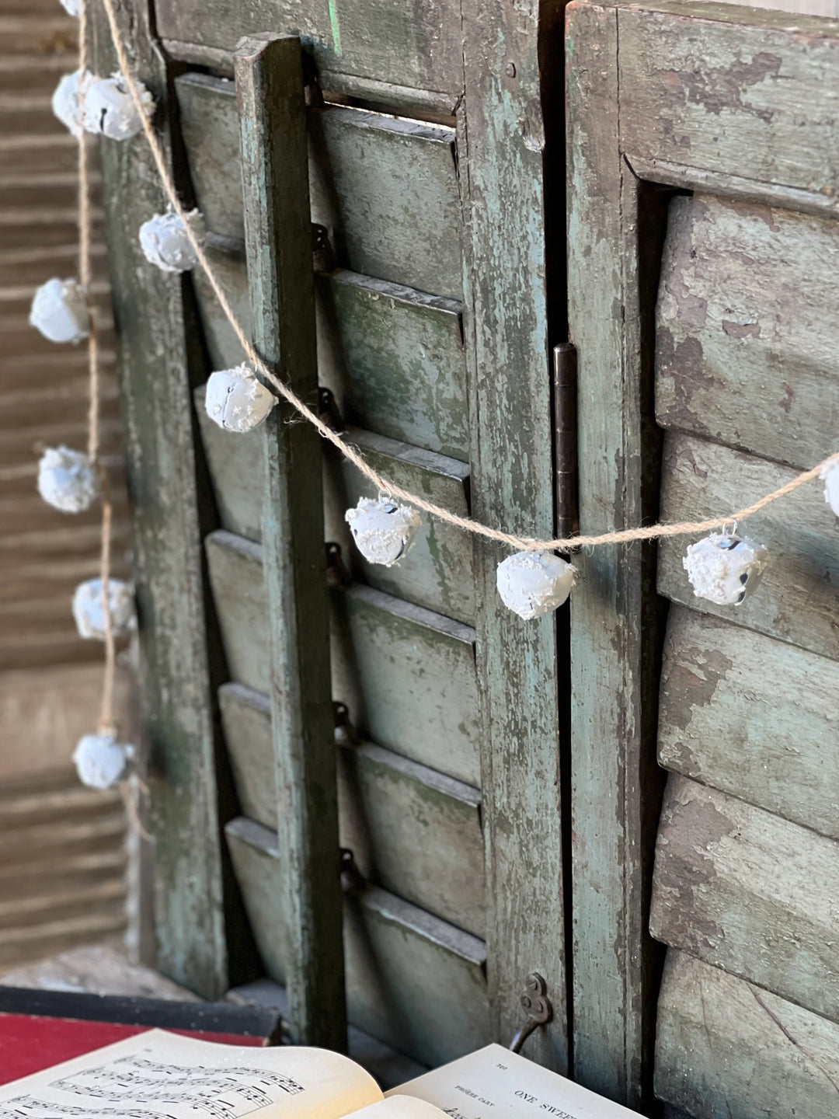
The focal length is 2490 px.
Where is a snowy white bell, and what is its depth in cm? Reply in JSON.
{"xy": [725, 567], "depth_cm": 85.7}
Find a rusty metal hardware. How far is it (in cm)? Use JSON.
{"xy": [565, 439], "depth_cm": 93.3}
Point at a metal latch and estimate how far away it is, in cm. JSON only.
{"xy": [533, 1009], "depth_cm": 103.0}
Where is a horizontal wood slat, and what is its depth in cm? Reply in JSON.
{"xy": [346, 183], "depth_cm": 100.5}
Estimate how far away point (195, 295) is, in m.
1.11
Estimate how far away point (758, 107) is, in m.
0.84
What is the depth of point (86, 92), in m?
1.08
